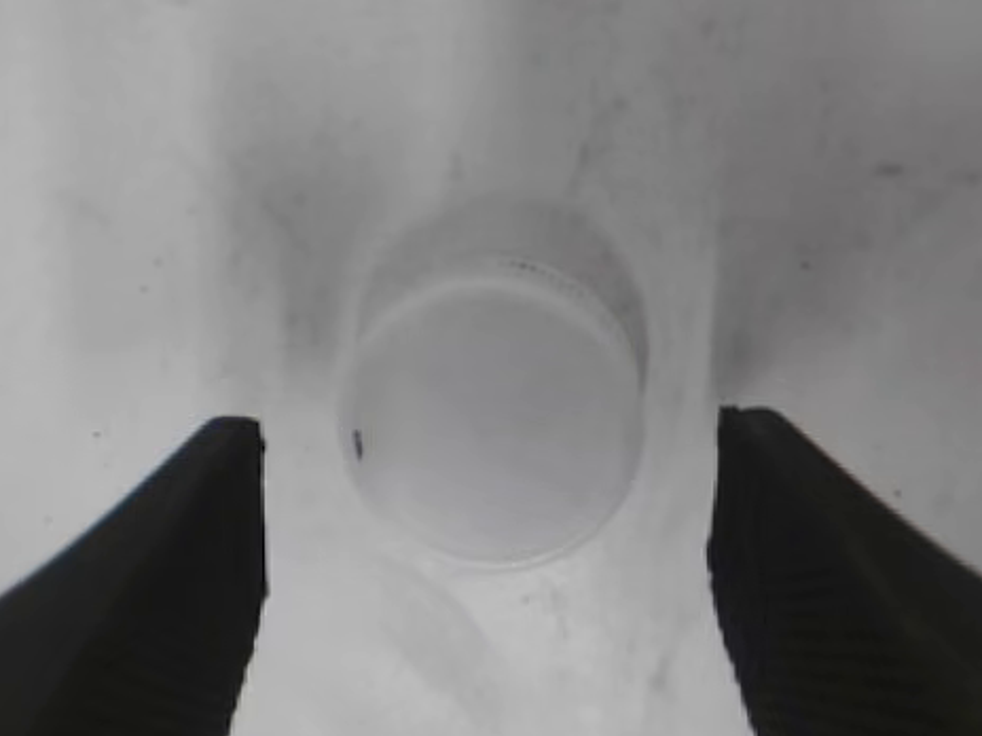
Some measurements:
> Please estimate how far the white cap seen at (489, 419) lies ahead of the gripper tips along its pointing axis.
0.019 m
